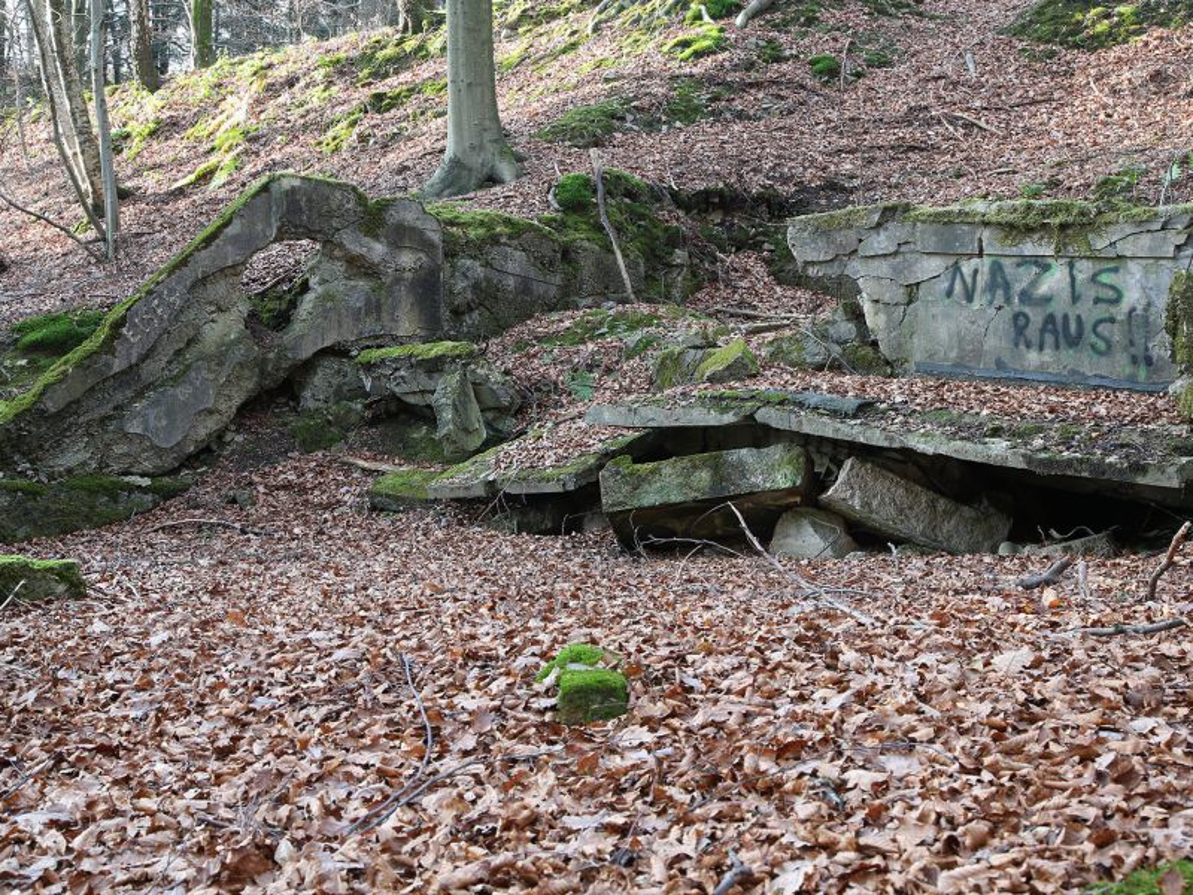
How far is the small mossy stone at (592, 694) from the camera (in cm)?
510.9
